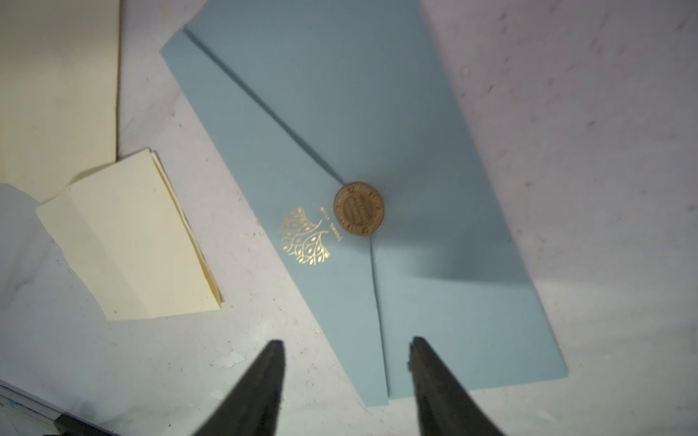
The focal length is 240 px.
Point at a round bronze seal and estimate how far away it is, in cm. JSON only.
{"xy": [359, 209], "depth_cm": 12.3}
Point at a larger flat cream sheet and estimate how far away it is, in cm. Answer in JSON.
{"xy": [56, 75], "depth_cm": 15.1}
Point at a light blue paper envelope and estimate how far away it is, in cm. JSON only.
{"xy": [340, 113], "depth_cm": 11.2}
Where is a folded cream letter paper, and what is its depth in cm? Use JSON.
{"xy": [128, 238], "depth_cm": 17.9}
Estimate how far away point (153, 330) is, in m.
0.208
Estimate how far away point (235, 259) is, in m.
0.157
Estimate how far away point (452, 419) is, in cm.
6.0
